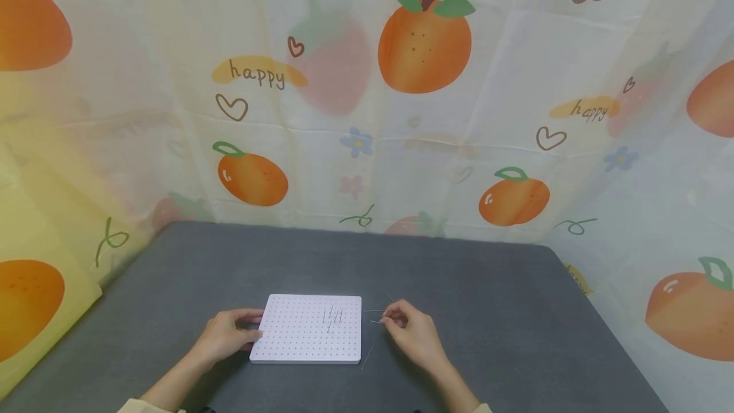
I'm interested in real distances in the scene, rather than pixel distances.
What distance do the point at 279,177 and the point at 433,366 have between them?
0.49 m

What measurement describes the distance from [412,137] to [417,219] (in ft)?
0.80

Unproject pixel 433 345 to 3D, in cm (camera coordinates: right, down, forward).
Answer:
(8.8, 22.6, 40.7)

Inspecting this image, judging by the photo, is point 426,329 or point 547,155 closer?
point 426,329

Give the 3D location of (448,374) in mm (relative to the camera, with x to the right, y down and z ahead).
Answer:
(101, 254, 377)

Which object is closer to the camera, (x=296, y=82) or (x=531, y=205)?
(x=296, y=82)

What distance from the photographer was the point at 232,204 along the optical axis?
682 mm

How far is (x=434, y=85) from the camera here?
48.8 centimetres

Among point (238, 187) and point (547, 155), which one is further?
point (238, 187)

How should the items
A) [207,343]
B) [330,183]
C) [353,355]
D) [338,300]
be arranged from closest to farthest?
1. [207,343]
2. [353,355]
3. [338,300]
4. [330,183]

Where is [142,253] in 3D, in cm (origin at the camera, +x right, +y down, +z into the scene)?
(-52.7, 11.9, 62.9)

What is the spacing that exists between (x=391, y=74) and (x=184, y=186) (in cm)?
54.4

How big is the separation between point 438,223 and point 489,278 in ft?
0.61

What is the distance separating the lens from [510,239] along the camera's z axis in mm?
739

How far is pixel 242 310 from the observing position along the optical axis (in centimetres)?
46.5

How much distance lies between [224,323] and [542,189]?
689 millimetres

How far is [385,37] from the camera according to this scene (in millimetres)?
428

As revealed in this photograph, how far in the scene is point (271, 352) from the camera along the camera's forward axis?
1.502 ft

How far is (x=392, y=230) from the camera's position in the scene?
74.0 cm

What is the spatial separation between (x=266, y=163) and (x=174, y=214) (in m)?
0.32

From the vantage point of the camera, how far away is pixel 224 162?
60.1cm

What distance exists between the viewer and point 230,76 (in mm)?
468

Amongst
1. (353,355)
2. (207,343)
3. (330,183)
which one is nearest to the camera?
(207,343)
